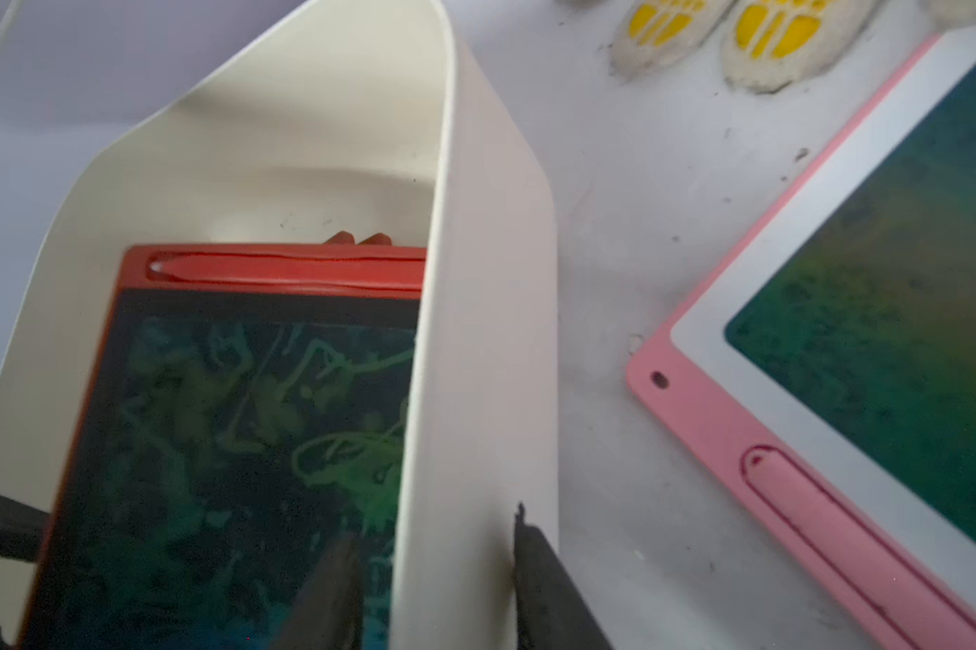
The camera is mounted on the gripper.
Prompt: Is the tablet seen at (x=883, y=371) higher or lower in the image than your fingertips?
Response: Higher.

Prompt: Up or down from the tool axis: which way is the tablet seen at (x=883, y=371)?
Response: Up.

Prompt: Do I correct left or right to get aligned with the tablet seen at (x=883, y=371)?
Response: Right.

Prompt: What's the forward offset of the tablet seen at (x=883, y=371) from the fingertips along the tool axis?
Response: 0.022 meters.

